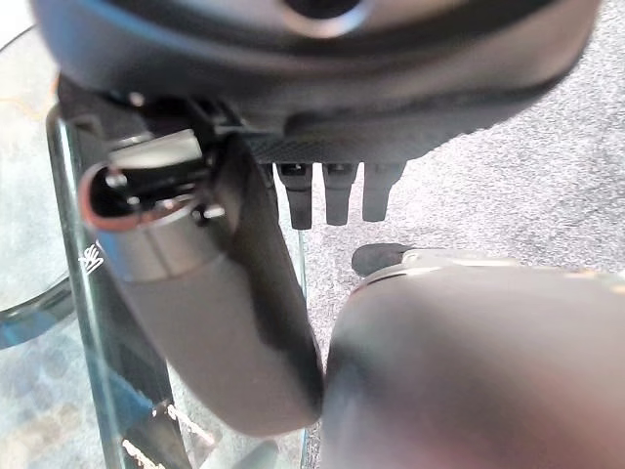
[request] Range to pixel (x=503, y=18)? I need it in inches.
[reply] 1.6
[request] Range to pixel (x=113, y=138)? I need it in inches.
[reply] 2.2
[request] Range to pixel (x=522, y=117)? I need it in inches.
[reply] 21.1
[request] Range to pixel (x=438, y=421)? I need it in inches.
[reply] 4.0
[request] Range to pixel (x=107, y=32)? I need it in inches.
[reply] 1.7
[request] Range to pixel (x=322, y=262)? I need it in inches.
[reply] 24.7
